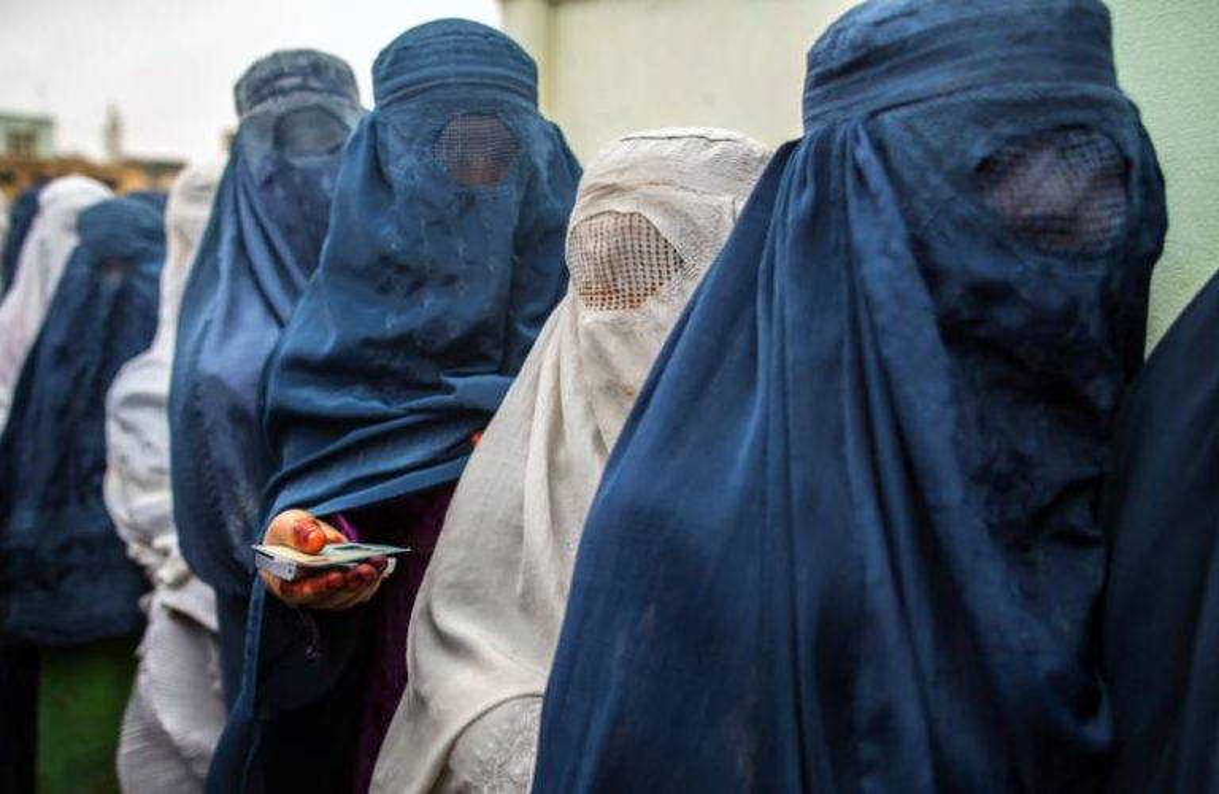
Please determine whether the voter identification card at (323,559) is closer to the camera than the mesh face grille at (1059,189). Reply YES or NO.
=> NO
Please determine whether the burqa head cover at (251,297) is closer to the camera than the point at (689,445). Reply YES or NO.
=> NO
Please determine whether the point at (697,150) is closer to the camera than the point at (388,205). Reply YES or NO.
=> YES
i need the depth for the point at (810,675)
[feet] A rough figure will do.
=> I'd say 4 feet.
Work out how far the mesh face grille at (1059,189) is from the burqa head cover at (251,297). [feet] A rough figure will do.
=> It comes to 4 feet.
